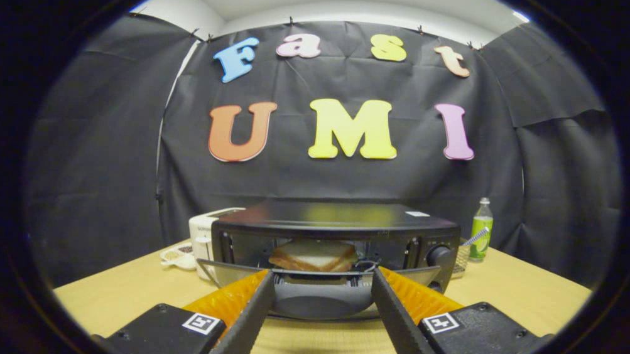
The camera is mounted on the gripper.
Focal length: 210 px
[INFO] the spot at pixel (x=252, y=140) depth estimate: 81 cm.
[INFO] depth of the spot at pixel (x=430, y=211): 70 cm.
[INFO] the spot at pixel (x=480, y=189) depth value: 67 cm.
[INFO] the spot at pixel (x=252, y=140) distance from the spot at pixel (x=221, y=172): 19 cm.
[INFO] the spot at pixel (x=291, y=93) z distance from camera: 86 cm.
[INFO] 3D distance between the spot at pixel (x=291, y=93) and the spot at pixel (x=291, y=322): 93 cm.
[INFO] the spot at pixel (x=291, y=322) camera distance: 22 cm.
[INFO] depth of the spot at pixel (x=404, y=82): 83 cm.
